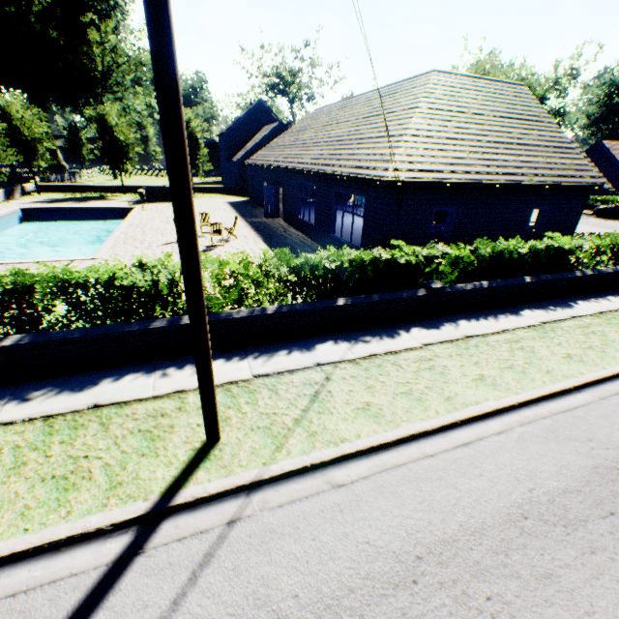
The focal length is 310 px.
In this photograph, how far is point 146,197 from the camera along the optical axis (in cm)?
2727

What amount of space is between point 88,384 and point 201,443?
2.72m

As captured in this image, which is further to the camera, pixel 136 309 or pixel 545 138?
pixel 545 138

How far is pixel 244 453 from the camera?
4441 mm

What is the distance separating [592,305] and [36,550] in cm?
1401

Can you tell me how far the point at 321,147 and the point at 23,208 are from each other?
2202 cm

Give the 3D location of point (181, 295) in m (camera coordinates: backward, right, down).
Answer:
(-6.98, -2.89, -0.32)

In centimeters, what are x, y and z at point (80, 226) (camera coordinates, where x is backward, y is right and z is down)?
(-2398, -1773, -641)

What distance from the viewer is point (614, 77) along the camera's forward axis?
66625 millimetres

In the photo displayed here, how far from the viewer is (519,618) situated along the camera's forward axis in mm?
3008

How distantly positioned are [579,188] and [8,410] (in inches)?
734

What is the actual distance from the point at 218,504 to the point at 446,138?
13.3 meters

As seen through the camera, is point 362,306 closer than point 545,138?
Yes

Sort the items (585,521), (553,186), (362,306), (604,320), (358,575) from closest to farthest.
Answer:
1. (358,575)
2. (585,521)
3. (362,306)
4. (604,320)
5. (553,186)

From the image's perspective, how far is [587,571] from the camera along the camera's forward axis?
11.1ft

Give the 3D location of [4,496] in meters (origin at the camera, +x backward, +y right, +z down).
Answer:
(-3.75, -3.70, 2.27)

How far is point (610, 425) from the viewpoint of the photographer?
538 cm

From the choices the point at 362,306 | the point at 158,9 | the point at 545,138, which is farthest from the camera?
the point at 545,138

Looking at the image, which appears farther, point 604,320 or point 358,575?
point 604,320

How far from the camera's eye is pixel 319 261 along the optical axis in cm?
755

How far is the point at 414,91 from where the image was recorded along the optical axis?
1370 cm

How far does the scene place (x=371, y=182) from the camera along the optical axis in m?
10.4

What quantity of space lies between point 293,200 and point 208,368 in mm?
16732
